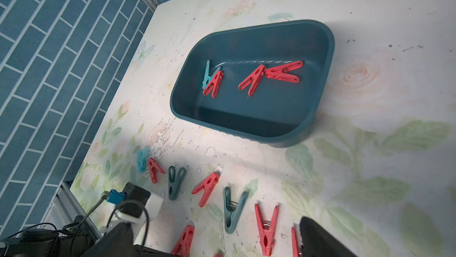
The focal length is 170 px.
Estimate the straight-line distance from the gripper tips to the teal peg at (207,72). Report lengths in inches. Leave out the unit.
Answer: 12.4
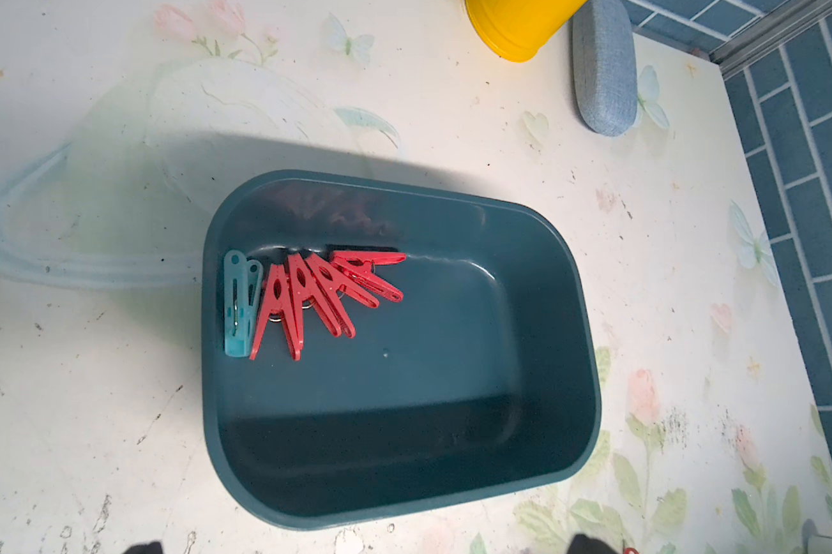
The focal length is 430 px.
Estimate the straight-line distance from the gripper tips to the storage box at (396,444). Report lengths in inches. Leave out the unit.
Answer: 7.6
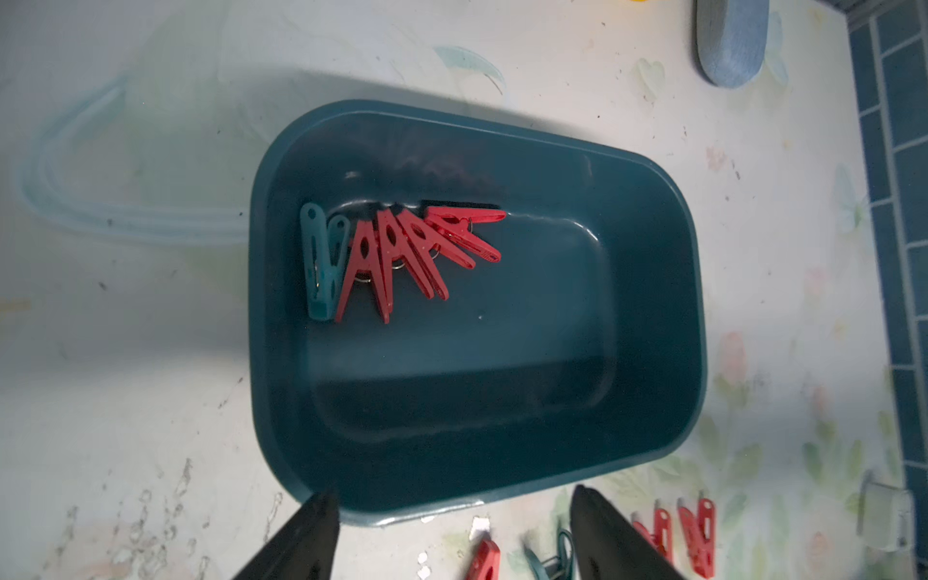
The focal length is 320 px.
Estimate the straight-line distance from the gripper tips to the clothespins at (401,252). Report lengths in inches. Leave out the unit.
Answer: 5.2
